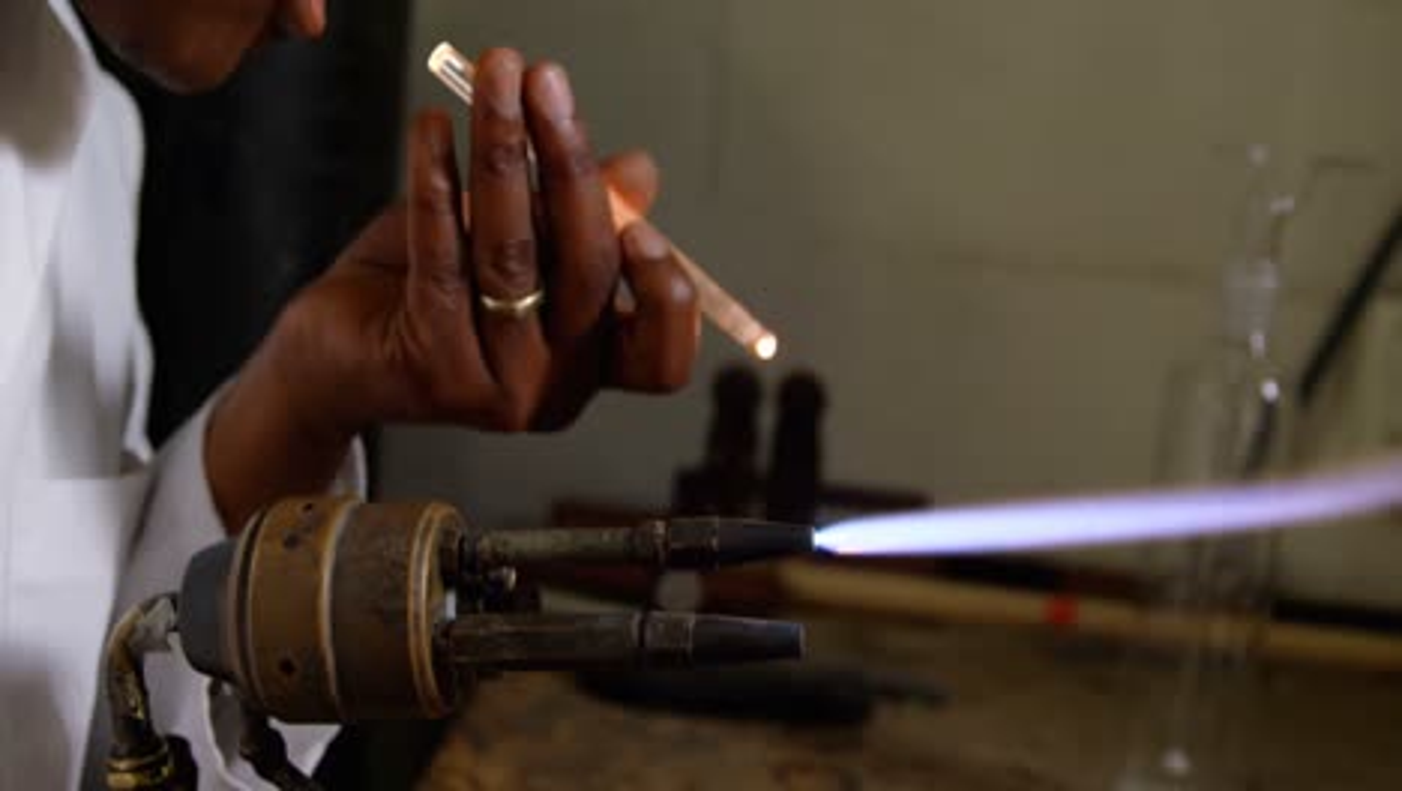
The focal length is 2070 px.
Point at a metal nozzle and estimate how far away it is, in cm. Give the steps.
Pixel: (618, 639)
Endpoints: (447, 642), (801, 639)
Size in pixels = sqrt((801 - 447)^2 + (642 - 639)^2) = 354 px
Physical size: about 13.5 cm
Distance from the camera = focal length * physical size / size in pixels = 2070 * 13.5 / 354 = 78.9 cm
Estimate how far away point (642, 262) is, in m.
0.98
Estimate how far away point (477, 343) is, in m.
0.97
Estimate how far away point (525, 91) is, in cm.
92.3
